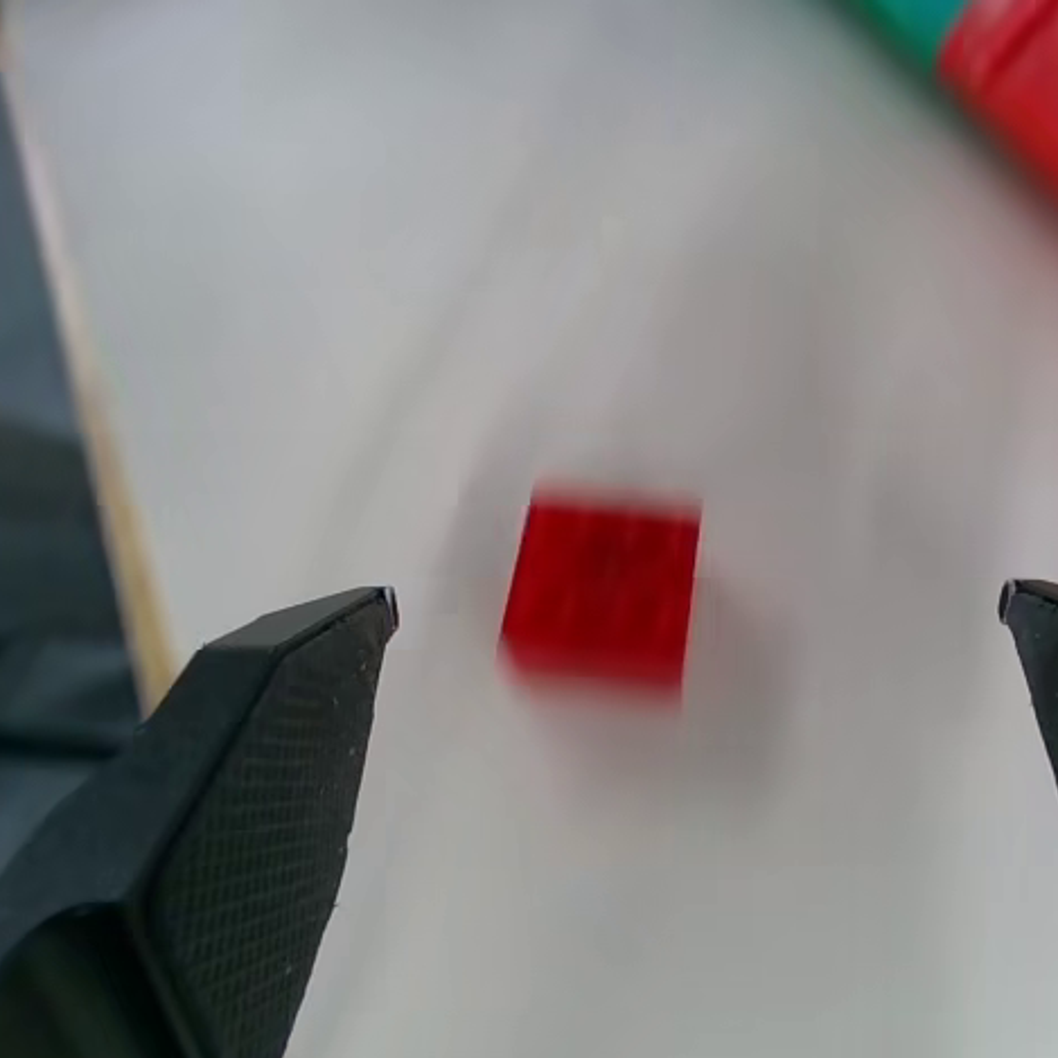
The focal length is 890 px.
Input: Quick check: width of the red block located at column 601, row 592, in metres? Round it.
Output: 0.03
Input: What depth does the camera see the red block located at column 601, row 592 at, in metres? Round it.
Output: 0.15
